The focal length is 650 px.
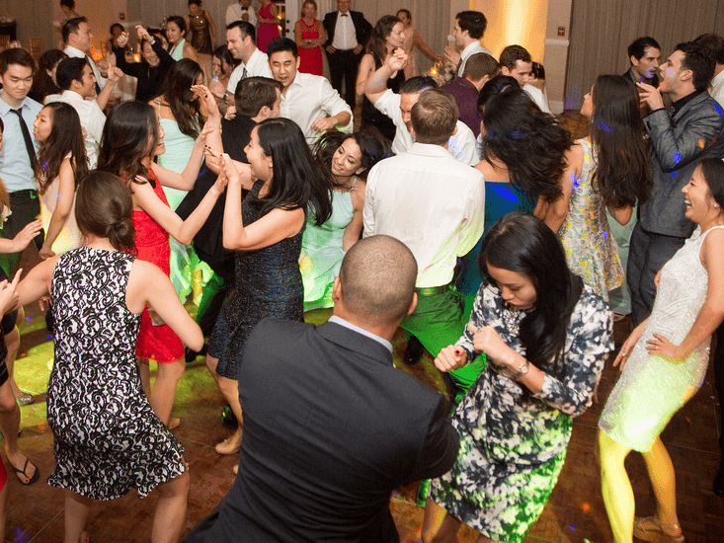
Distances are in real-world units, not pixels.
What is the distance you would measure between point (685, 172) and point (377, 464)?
2390mm

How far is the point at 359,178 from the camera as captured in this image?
3.13 metres

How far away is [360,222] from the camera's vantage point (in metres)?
3.05

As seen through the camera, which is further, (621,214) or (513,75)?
(513,75)

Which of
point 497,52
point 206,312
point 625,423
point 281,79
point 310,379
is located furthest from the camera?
point 497,52

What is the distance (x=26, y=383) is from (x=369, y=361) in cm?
262

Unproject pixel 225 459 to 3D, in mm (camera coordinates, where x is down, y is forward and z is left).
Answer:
(805, 2757, 583)

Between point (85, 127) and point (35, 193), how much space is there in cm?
50

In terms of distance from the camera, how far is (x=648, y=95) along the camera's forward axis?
3.10 m

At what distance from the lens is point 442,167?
2.51 meters

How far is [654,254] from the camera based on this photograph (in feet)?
10.1

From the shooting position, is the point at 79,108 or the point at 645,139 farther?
the point at 79,108

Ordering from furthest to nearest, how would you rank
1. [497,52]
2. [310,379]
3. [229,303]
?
1. [497,52]
2. [229,303]
3. [310,379]

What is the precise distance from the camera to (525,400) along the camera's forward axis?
1789mm

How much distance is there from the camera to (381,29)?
537cm

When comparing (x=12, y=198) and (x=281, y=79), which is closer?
(x=12, y=198)

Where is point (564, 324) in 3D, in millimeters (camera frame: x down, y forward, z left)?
(137, 1735, -522)

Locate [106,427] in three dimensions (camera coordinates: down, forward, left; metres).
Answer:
(0.44, 1.77, 0.71)

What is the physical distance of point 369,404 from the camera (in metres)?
1.27

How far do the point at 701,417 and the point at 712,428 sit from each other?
0.09 metres

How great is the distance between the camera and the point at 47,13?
11738 millimetres

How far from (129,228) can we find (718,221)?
183cm

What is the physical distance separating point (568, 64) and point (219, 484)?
861 centimetres
